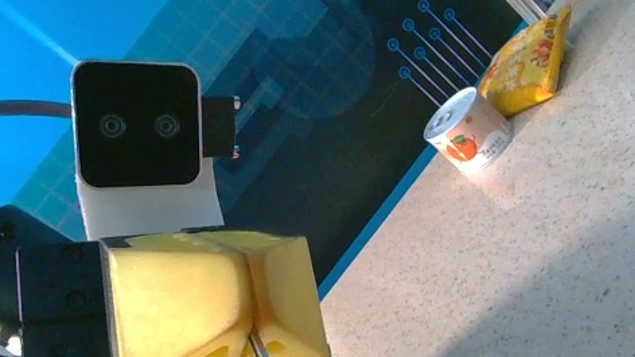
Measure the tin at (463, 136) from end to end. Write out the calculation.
True size ≈ 6.9 cm
Endpoints: (445, 155), (493, 108)
Size in pixels = √((493 - 445)² + (155 - 108)²) = 67 px
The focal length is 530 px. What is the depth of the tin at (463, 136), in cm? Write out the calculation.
Distance from the camera = focal length · true size / size in pixels = 530 · 6.9 / 67 = 54.6 cm
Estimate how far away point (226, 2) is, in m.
0.712
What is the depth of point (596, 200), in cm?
39.7
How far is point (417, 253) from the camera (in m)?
0.578
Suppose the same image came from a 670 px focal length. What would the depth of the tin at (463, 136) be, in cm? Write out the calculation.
Distance from the camera = focal length · true size / size in pixels = 670 · 6.9 / 67 = 69.0 cm
